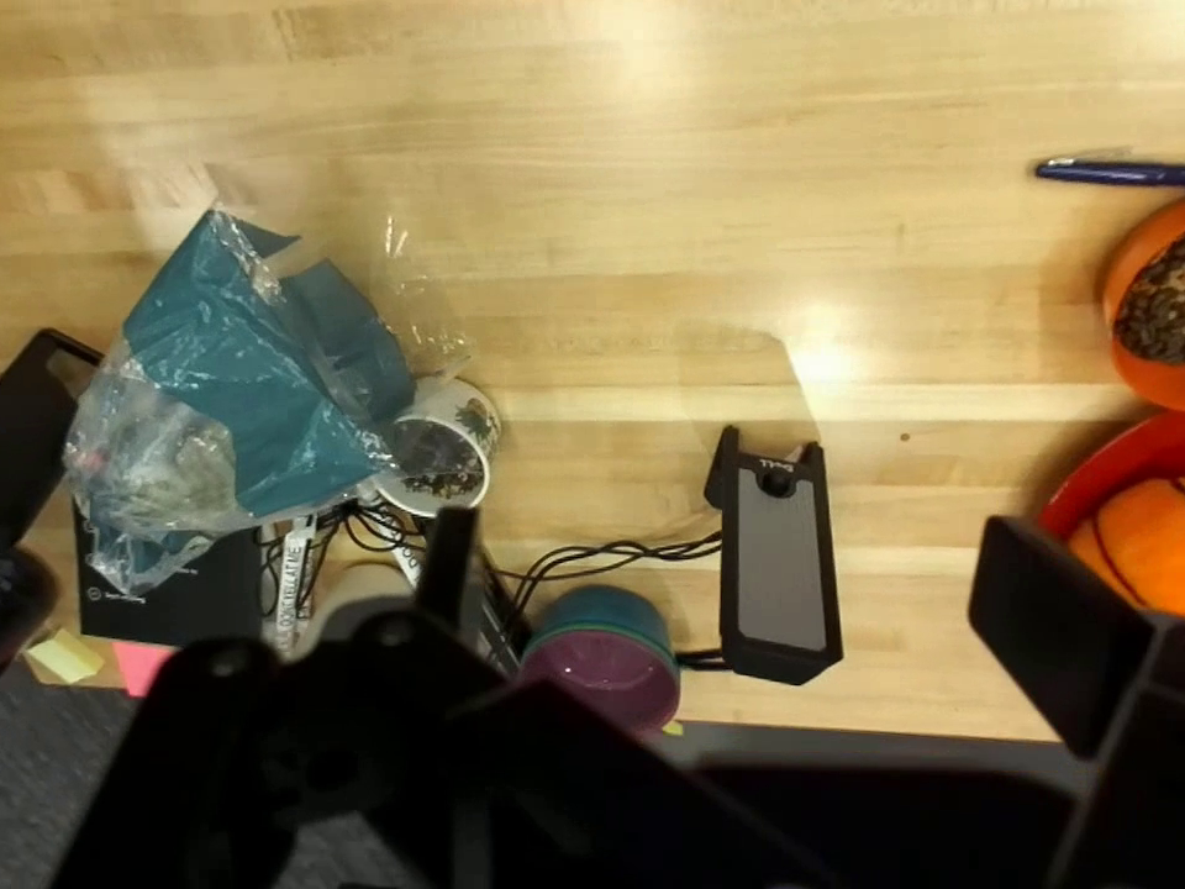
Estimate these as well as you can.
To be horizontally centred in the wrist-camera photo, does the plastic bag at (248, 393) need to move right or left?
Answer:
Right
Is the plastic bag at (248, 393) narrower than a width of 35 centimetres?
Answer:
Yes
